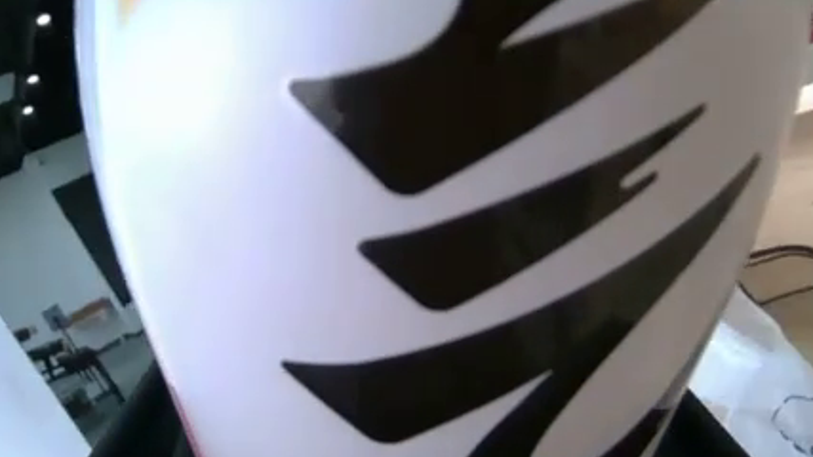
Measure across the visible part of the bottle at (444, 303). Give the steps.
Actual size ≈ 5.8 cm
Edge pixels: (138, 303), (722, 303)
Apparent size = 722 - 138 = 584 px
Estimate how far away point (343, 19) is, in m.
0.043
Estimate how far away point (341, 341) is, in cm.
5.5
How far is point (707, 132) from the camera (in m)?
0.048
